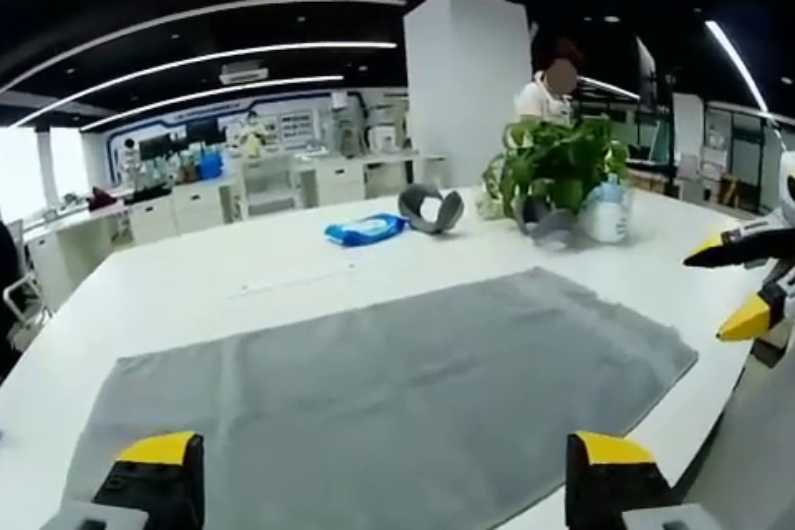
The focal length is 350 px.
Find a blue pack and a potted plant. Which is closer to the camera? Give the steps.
Blue pack: pixel (380, 227), depth ≈ 80.3 cm
Potted plant: pixel (552, 164), depth ≈ 71.8 cm
Comparison: 71.8 < 80.3
Answer: potted plant
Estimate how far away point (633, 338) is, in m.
0.374
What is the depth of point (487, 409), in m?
0.299
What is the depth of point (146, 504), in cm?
4.9
